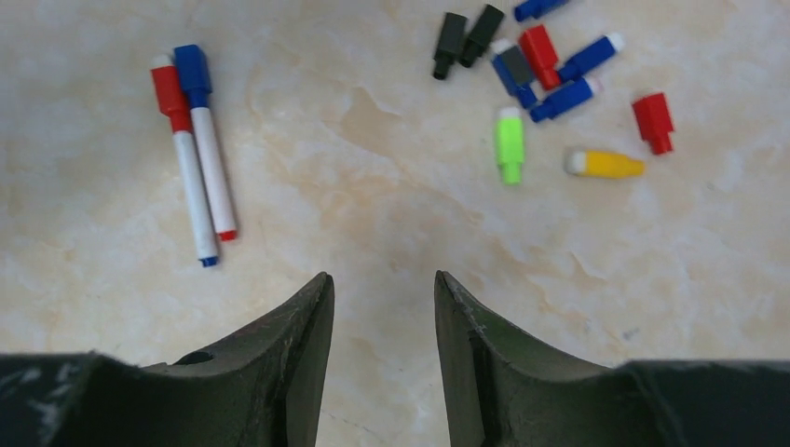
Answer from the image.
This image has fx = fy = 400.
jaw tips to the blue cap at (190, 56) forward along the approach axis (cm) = 12
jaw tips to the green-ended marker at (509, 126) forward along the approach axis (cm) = 10
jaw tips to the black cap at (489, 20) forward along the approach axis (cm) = 14
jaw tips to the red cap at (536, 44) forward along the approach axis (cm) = 13
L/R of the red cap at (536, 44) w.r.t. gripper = right
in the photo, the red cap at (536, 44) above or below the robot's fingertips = above
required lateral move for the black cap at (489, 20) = right
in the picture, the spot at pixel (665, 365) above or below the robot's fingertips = below
